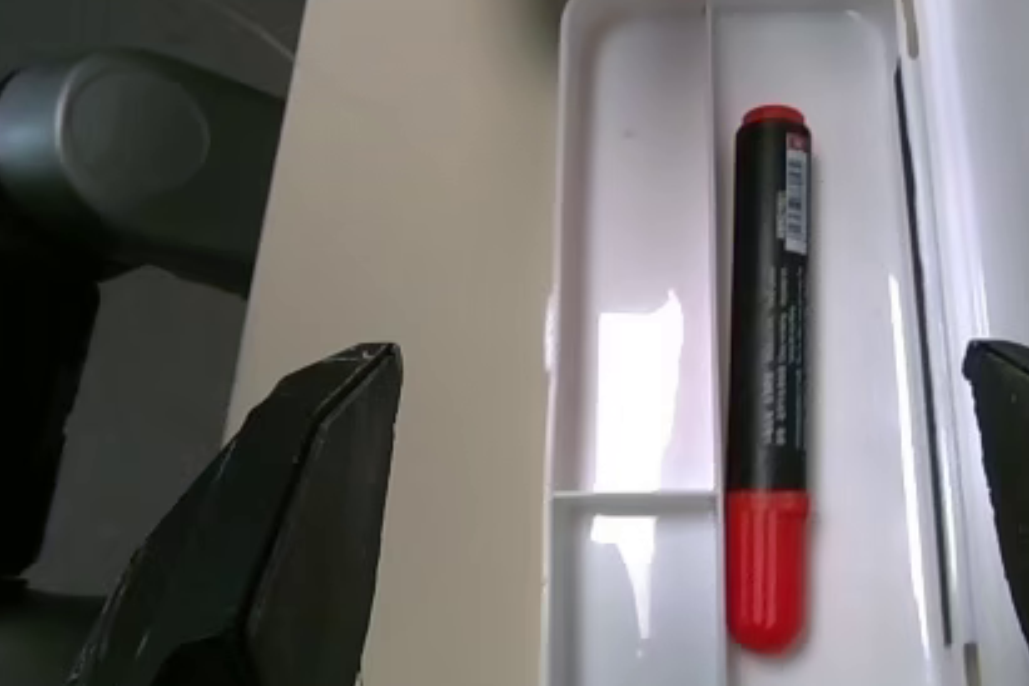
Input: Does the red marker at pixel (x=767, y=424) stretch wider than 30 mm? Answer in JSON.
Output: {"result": false}
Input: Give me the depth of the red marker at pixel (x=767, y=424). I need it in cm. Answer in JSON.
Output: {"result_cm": 22}
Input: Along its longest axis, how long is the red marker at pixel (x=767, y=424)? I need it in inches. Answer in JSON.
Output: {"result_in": 5}
